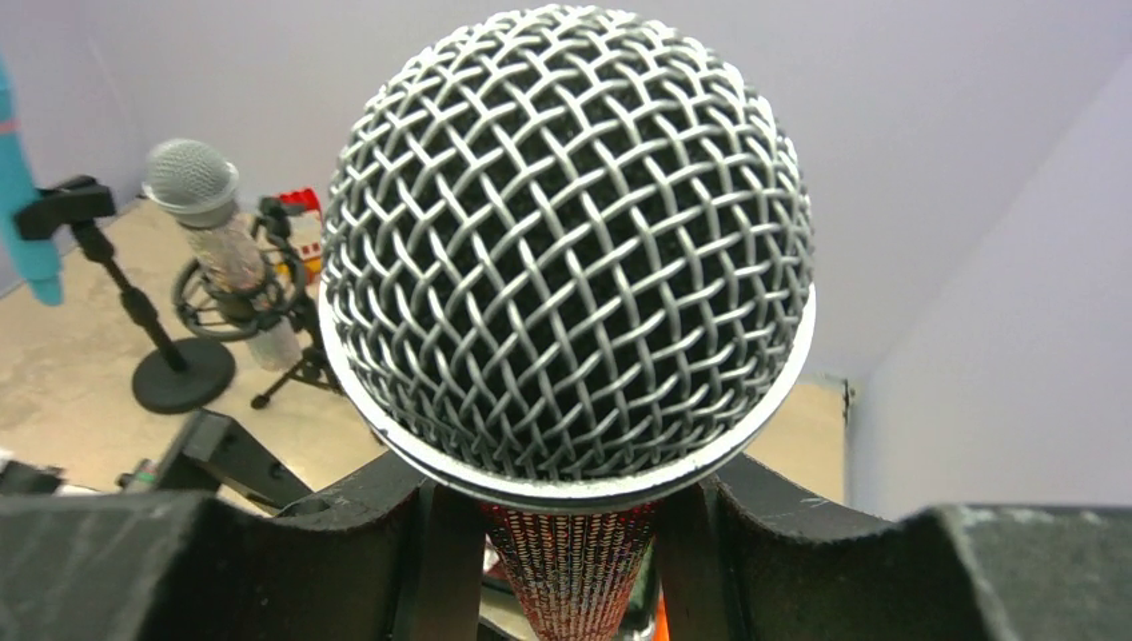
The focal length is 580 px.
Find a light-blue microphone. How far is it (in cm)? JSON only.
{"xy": [36, 263], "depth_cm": 49.8}
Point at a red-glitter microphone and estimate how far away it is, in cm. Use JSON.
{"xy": [568, 294], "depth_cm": 5.8}
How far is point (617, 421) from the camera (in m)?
0.064
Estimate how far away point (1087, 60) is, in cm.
49.5
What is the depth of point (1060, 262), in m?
0.486
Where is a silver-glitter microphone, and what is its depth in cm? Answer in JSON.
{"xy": [190, 174], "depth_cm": 36.3}
